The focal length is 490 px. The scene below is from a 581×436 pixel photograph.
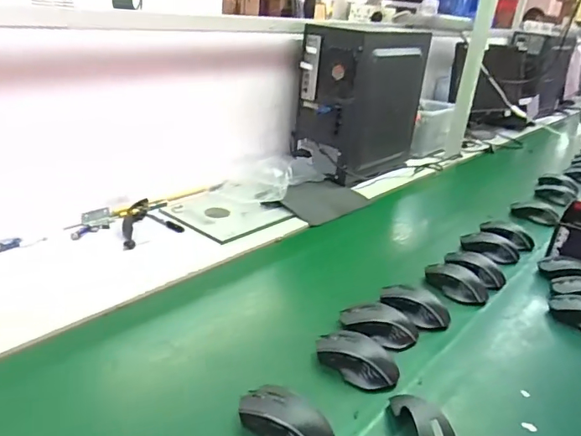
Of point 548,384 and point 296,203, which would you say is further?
point 296,203

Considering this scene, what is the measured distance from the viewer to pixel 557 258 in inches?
38.91

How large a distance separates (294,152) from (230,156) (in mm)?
205

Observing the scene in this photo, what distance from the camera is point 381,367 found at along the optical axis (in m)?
0.653

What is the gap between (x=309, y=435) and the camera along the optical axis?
0.537 metres

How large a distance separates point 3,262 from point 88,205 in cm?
20.7

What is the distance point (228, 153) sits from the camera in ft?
3.992

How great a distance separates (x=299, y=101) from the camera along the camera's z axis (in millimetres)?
1307

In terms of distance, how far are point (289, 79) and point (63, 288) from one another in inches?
29.73

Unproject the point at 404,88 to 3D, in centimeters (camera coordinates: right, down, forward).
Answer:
(30.7, -34.9, 133.2)

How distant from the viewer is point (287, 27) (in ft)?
4.027

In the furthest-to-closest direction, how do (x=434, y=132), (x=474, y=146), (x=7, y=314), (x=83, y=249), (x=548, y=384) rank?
(x=474, y=146) > (x=434, y=132) > (x=83, y=249) > (x=7, y=314) > (x=548, y=384)

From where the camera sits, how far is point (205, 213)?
1.092 meters

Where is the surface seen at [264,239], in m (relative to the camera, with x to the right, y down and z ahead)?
(-0.053, 0.044, 1.016)

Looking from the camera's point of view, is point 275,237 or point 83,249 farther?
point 275,237

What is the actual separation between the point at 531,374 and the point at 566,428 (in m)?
0.098

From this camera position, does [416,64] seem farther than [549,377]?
Yes

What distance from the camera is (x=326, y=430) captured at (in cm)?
54.8

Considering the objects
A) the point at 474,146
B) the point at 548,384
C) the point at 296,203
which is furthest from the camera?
the point at 474,146

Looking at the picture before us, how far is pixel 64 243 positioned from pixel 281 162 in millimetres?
539

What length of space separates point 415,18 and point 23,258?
138.2cm

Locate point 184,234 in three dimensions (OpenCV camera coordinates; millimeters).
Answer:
(-213, 33, 988)

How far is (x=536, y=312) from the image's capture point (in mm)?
840
